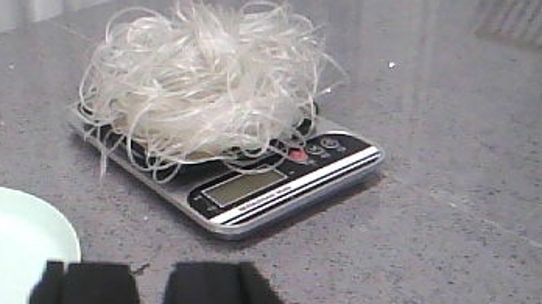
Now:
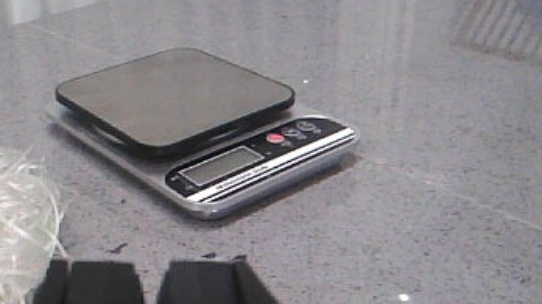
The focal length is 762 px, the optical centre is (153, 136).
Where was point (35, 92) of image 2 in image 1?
[57, 97]
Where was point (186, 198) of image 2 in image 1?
[208, 220]
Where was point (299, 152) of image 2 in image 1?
[323, 171]
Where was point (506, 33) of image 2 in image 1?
[536, 35]
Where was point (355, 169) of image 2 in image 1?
[379, 188]
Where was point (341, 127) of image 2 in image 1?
[365, 144]
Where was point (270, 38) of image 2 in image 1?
hidden
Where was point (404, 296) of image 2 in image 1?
out of view
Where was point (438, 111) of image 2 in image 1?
[463, 125]
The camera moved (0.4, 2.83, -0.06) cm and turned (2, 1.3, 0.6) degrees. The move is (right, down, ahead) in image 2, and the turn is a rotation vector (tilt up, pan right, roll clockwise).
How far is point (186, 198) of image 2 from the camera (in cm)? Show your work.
Same point in image 1: (208, 220)
Lens distortion: small
Without the rotation = (208, 220) rotated by (-2, -1.3, -0.6) degrees = (192, 246)
Shift in y = 246 - 198 = 48 px
Pixels from centre = 246 - 136 = 110 px
Depth = (focal length · move down - pixels from centre · move ahead) / shift = (762 · 2.83 - 110 · (-0.06)) / 48 = (2156.46 - (-6.6)) / 48 = 2163.06 / 48 = 45.1 cm
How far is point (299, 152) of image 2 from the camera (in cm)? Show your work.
Same point in image 1: (323, 171)
Lens distortion: small
Without the rotation = (323, 171) rotated by (-2, -1.3, -0.6) degrees = (306, 196)
Shift in y = 196 - 152 = 44 px
Pixels from centre = 196 - 136 = 60 px
Depth = (focal length · move down - pixels from centre · move ahead) / shift = (762 · 2.83 - 60 · (-0.06)) / 44 = (2156.46 - (-3.6)) / 44 = 2160.06 / 44 = 49.1 cm
